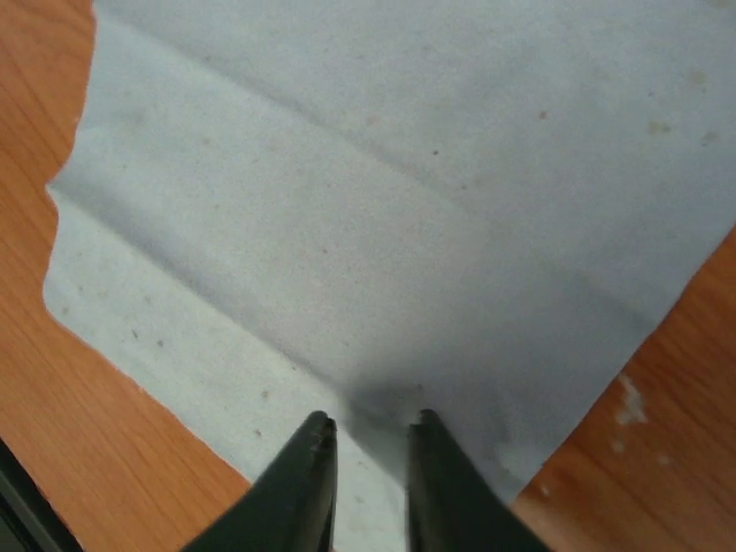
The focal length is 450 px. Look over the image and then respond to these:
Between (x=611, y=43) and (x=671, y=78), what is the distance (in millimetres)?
11

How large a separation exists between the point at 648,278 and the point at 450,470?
0.150 feet

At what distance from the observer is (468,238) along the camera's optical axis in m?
0.085

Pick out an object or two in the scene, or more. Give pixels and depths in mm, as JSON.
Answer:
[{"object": "cloth", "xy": [380, 207], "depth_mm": 90}]

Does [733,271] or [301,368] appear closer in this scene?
[733,271]

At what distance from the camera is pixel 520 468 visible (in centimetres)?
8.9

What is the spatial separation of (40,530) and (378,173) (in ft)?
0.588

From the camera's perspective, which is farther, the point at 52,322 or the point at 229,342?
the point at 52,322

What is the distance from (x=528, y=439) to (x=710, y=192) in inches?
2.10

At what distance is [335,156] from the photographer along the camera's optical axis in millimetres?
91

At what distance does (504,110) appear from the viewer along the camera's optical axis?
0.255 ft

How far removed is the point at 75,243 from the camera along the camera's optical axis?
0.408 ft

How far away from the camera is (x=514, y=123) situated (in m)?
0.077

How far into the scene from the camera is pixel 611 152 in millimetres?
73

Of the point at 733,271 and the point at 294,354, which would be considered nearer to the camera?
the point at 733,271

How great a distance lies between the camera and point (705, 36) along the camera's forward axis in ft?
0.216

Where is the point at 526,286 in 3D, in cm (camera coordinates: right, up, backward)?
(2.9, -0.2, -8.2)

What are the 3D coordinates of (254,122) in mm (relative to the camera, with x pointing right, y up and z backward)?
(-24, 32, -96)
